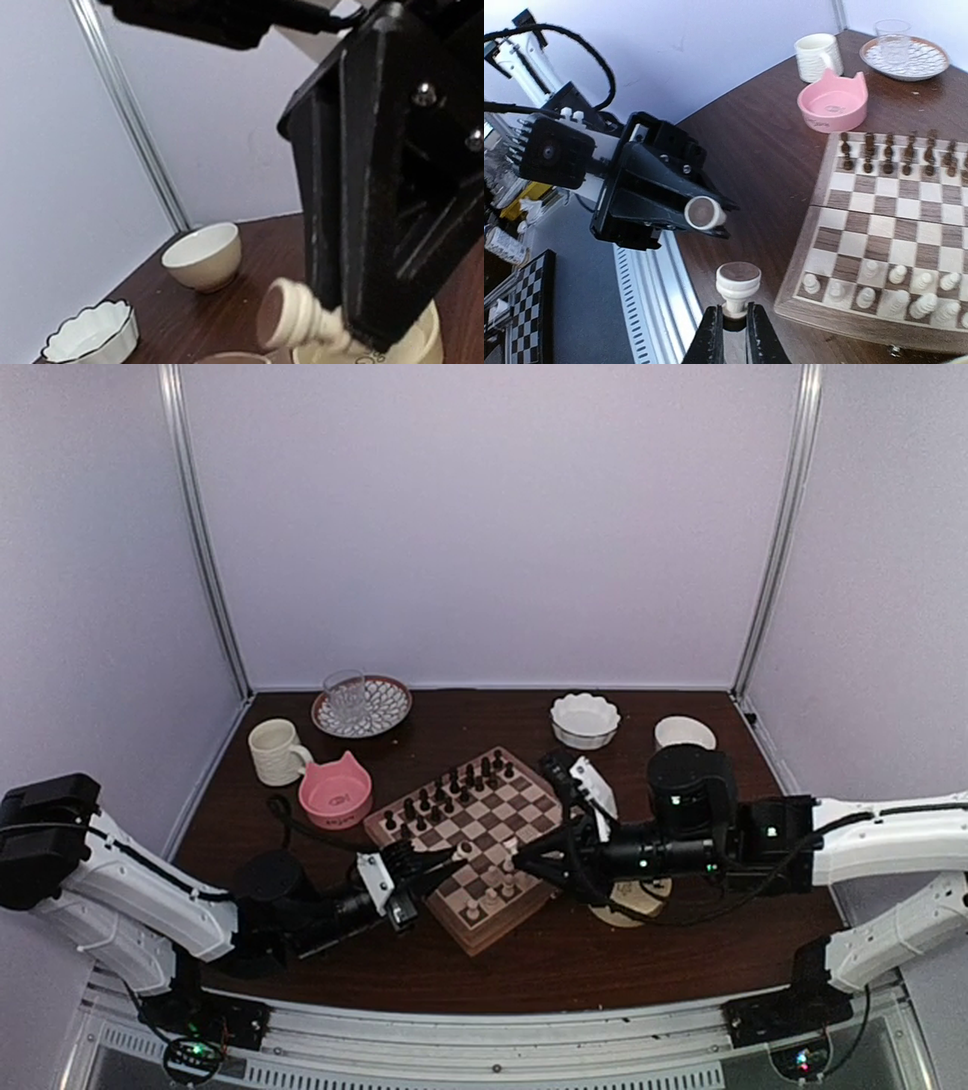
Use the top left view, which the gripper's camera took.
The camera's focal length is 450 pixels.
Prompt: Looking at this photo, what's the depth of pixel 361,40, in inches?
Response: Roughly 5 inches.

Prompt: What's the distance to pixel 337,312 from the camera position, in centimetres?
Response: Roughly 10 centimetres.

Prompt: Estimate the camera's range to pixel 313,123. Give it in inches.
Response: Roughly 5 inches.

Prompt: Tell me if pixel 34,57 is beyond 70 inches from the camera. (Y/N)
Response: N.

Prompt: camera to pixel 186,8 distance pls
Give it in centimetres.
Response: Roughly 13 centimetres.

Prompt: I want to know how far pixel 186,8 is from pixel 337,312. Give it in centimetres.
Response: Roughly 10 centimetres.

